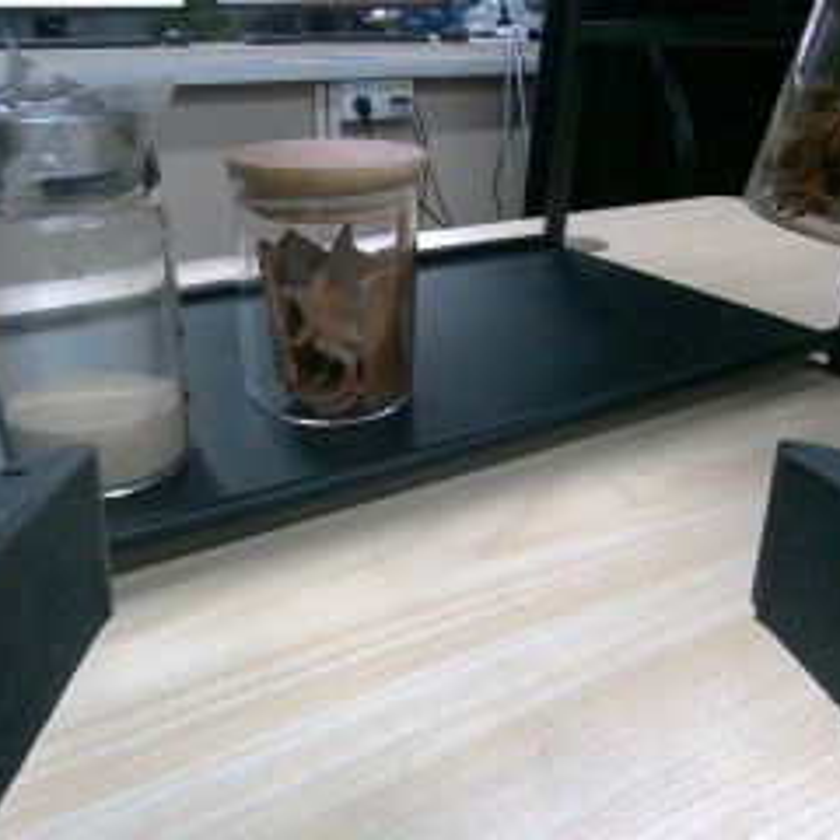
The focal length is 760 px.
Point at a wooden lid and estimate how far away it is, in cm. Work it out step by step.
Pixel: (327, 166)
Opposite edges: (229, 172), (424, 159)
Apparent size = √((424 - 229)² + (172 - 159)²) = 195 px
Real size ≈ 6.3 cm
Distance = focal length × real size / apparent size = 760 × 6.3 / 195 = 24.6 cm
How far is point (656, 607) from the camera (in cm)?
19.9
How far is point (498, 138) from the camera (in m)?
1.829
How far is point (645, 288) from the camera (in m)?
0.405
